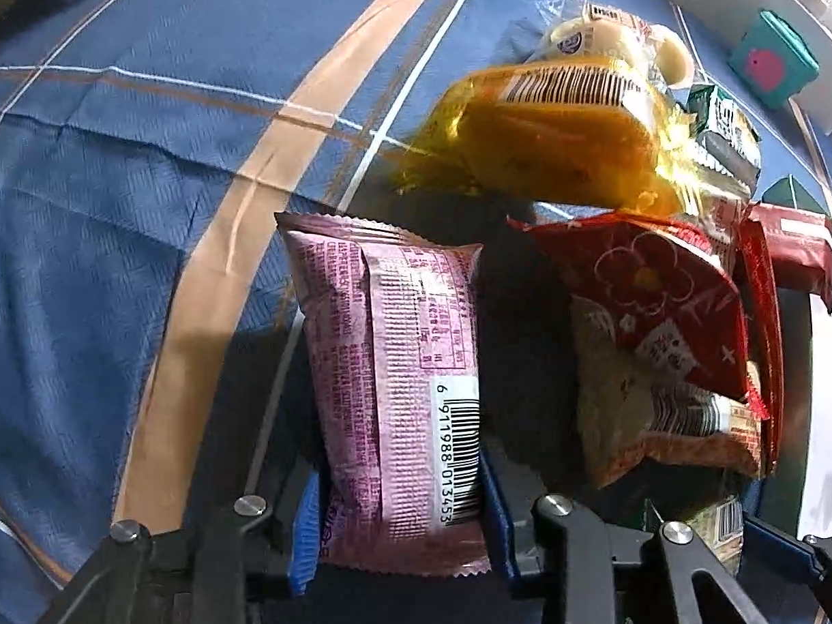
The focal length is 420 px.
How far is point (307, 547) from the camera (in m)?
0.074
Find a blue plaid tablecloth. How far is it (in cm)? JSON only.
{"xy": [79, 234], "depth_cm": 13.3}
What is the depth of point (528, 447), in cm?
13.5
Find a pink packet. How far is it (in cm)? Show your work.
Position in the image: (393, 371)
Opposite edges: (314, 396), (479, 391)
Size in the image = sqrt((479 - 314)**2 + (396 - 391)**2) = 165 px
Real size ~ 3.9 cm
Depth = focal length * real size / size in the image = 420 * 3.9 / 165 = 9.9 cm
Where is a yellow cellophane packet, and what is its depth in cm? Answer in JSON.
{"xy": [556, 146], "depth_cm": 11.4}
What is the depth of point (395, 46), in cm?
18.1
